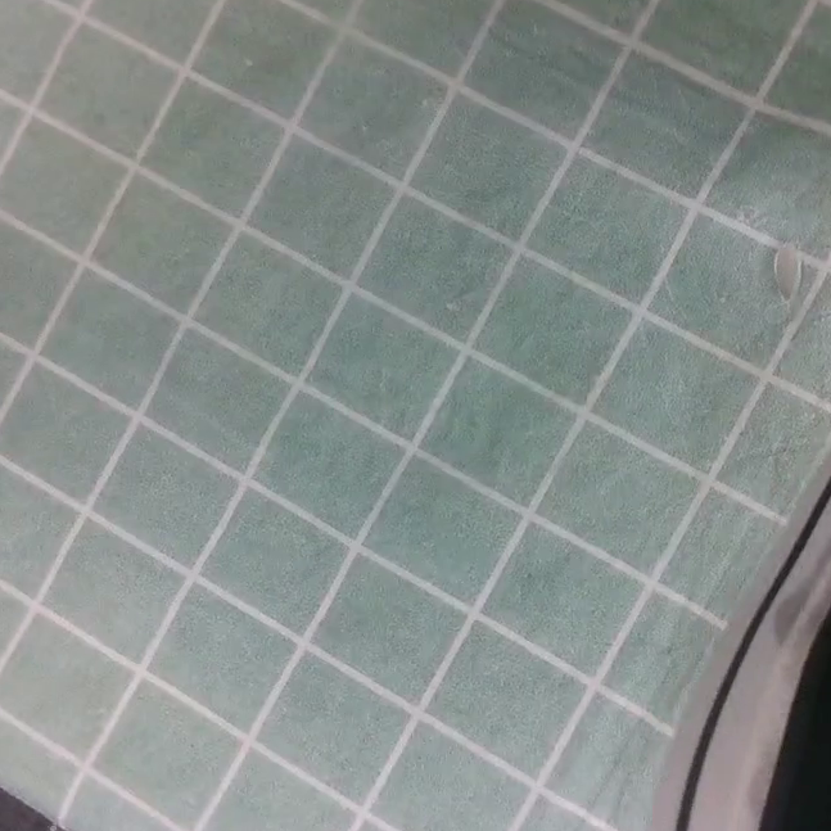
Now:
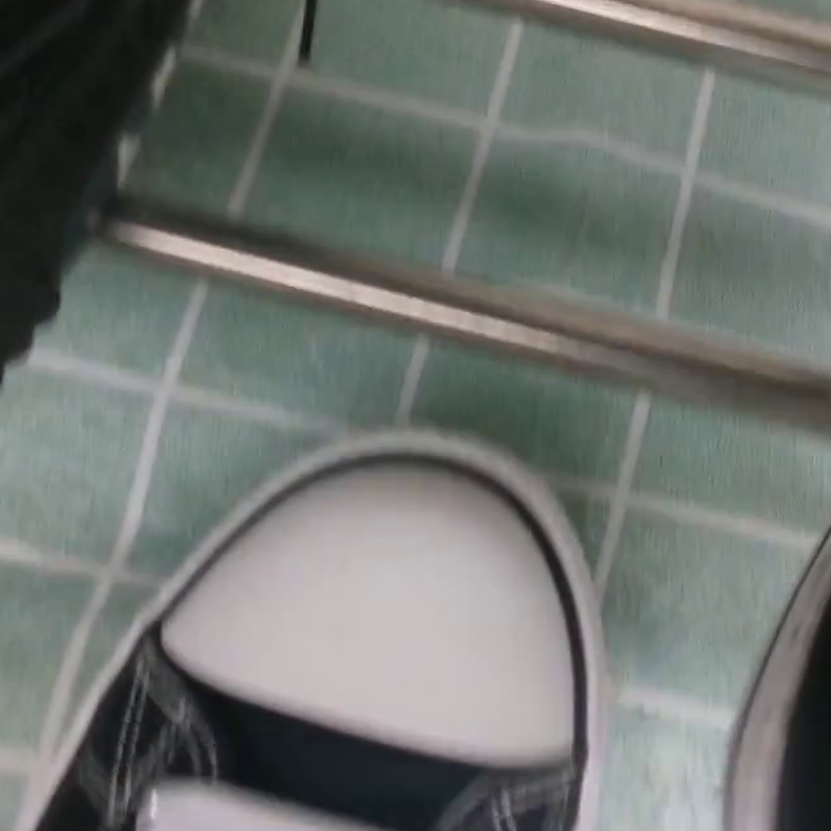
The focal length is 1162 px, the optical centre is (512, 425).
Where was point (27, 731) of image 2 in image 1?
[757, 80]
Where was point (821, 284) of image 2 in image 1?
out of view
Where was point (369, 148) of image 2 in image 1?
out of view
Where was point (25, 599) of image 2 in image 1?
[769, 3]
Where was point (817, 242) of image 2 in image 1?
out of view
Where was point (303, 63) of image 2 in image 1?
out of view
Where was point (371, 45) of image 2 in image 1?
out of view
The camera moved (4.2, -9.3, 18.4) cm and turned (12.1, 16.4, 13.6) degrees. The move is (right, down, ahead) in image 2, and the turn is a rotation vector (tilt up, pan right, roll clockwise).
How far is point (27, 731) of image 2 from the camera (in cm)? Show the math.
Same point in image 1: (757, 80)
Lens distortion: small
Without the rotation = (757, 80) rotated by (-12.1, -16.4, -13.6) degrees = (364, 330)
Disparity in y = 330 − 731 = -401 px
Pixels from centre = 330 − 425 = -95 px
Depth = (focal length × move down − pixels from centre × move ahead) ÷ disparity = (1162 × (-9.3) − (-95) × 18.4) ÷ (-401) = (-10806.6 − (-1748)) ÷ (-401) = -9058.6 ÷ (-401) = 22.6 cm
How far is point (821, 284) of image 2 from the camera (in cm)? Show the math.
Same point in image 1: out of view, so can't triangulate
Depth by eye ≈ 26.3 cm
